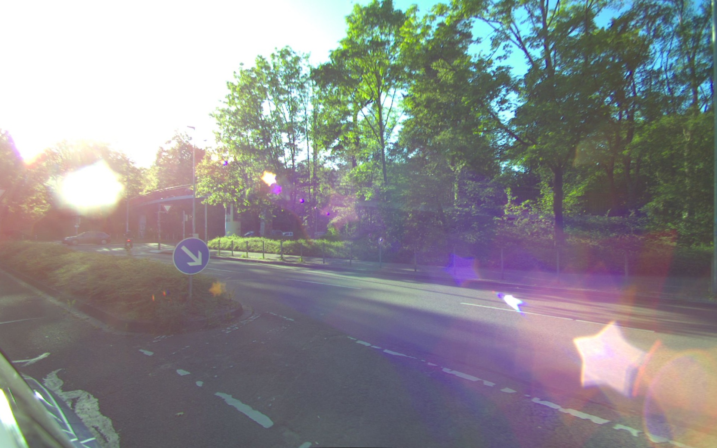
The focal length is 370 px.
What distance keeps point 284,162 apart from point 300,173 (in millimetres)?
1196

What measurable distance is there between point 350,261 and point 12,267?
13.1 meters

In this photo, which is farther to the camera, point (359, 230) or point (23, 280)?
point (359, 230)

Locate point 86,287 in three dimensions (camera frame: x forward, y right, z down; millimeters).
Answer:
(7602, -5448, 1278)

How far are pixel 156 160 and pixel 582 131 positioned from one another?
255 ft

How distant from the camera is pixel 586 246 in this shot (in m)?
13.5

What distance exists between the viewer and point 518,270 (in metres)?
13.5

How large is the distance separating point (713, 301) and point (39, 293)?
49.4 feet

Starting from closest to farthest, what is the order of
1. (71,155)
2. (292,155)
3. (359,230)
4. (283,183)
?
1. (283,183)
2. (292,155)
3. (359,230)
4. (71,155)

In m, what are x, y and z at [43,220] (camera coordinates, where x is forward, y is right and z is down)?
(57.44, -47.64, -0.32)

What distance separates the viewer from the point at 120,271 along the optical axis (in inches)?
294

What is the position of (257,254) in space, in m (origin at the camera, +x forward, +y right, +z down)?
(23.91, -6.12, 1.98)

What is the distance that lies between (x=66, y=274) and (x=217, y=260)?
1278cm

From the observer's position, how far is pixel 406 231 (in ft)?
55.2

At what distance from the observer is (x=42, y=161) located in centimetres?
4548

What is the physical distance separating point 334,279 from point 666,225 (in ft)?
40.4

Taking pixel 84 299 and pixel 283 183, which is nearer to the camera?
pixel 84 299

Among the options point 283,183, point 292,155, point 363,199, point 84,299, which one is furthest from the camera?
point 363,199

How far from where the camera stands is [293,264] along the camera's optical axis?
16890 mm

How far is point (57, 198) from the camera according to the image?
46.4 meters

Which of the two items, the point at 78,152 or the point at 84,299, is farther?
the point at 78,152

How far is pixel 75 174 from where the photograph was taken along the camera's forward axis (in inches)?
1984

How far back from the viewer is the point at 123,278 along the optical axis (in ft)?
21.6
